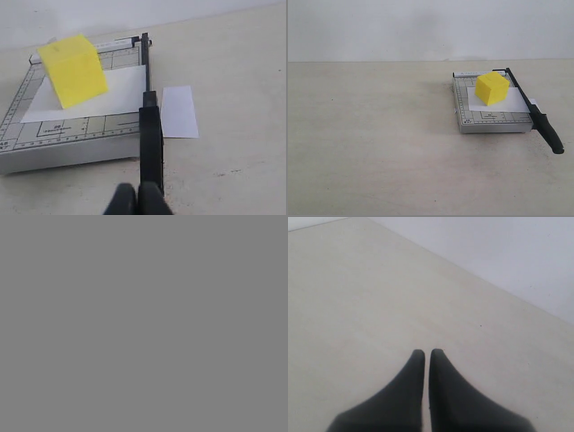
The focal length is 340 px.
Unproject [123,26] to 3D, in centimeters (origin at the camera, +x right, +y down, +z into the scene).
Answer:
(-3.8, -15.6, 66.1)

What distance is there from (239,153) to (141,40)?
0.25m

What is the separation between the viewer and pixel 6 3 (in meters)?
0.63

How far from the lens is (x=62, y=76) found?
39.2 centimetres

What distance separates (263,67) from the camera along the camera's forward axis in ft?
1.57

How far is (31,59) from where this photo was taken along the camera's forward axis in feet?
1.73

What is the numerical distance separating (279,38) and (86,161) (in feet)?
1.17

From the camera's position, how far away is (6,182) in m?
0.38

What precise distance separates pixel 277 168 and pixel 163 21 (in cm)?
40.2

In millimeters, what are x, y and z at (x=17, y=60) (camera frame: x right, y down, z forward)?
(-236, -89, 645)

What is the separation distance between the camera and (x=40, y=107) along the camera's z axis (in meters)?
0.42

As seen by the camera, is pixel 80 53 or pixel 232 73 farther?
pixel 232 73

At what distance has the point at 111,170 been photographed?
0.37m

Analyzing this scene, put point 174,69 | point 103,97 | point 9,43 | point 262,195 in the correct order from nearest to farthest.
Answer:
1. point 262,195
2. point 103,97
3. point 174,69
4. point 9,43

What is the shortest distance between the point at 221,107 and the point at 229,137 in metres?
0.06

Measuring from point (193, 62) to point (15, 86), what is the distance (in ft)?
0.95

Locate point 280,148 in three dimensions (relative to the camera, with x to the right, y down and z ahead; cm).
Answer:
(14.0, 4.2, 35.2)

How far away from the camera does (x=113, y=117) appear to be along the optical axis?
1.252ft

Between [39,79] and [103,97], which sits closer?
[103,97]

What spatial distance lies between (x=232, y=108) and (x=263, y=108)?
36 millimetres

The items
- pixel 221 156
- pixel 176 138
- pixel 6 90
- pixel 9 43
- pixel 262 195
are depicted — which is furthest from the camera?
pixel 9 43

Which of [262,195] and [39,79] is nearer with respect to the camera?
[262,195]

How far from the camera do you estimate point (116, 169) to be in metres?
0.37
